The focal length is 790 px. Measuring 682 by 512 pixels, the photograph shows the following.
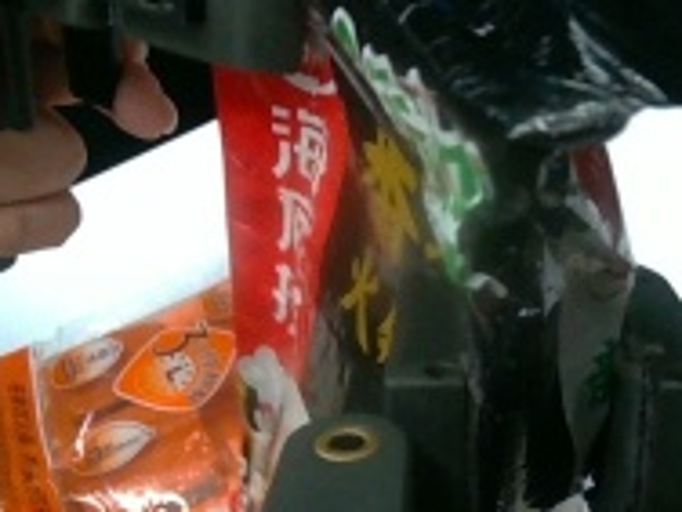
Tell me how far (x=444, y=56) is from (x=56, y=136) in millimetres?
171

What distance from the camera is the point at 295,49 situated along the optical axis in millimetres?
156

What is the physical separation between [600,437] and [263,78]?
11.1cm

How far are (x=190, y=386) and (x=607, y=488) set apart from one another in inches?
12.29

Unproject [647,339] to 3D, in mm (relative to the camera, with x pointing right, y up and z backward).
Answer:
(33, -9, -80)

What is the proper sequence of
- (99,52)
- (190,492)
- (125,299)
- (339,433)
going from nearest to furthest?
(339,433) → (99,52) → (190,492) → (125,299)

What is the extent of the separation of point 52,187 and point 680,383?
0.198 meters

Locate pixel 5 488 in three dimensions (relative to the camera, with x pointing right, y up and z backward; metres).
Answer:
(-0.140, -0.098, -0.349)

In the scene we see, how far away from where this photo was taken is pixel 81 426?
378 millimetres

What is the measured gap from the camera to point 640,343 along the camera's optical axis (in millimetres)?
80

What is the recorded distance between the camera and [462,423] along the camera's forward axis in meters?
0.073

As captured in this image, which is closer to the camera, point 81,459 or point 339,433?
point 339,433

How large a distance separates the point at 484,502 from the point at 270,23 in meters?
0.105

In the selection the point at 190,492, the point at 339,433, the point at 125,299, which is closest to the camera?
the point at 339,433

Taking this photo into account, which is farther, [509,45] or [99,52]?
[99,52]

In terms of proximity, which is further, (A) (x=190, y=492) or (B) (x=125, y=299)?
(B) (x=125, y=299)

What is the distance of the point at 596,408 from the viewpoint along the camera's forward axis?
0.084 metres

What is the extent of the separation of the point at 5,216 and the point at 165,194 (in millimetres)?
347

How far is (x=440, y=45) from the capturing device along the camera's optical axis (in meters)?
0.080

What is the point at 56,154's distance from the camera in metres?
0.227

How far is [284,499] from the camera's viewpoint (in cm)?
6.3

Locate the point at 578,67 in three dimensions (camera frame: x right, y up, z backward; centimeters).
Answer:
(2.2, 1.7, -7.1)

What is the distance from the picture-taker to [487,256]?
0.077 metres
